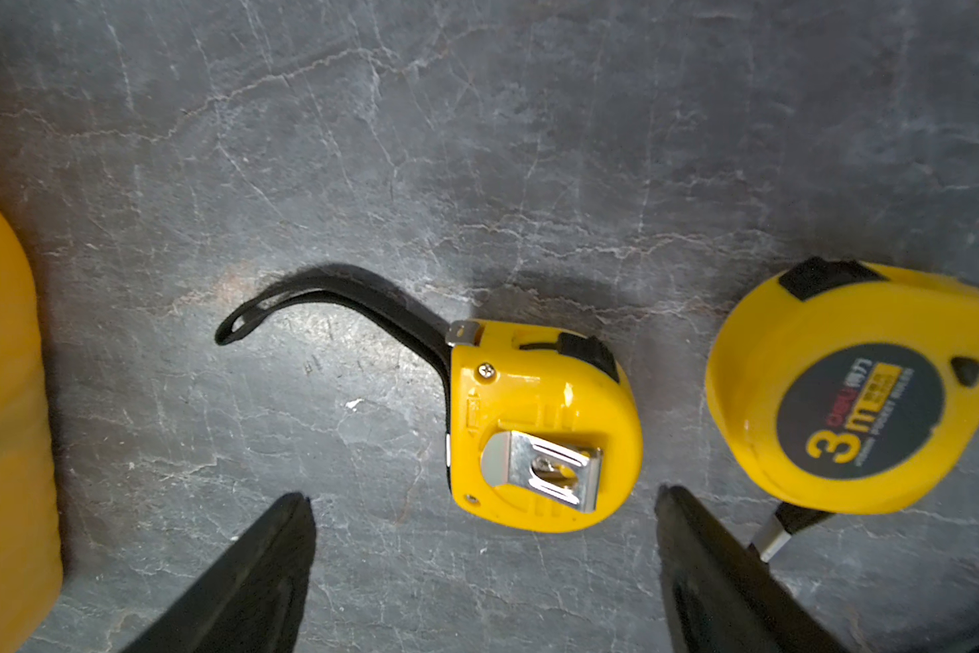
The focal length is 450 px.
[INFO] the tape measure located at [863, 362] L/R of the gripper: right
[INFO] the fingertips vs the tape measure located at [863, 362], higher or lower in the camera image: lower
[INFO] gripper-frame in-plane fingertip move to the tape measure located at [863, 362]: 85 millimeters right, 27 millimeters up
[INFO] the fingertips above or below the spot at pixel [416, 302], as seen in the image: below
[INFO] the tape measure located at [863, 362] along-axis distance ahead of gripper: 20 millimeters
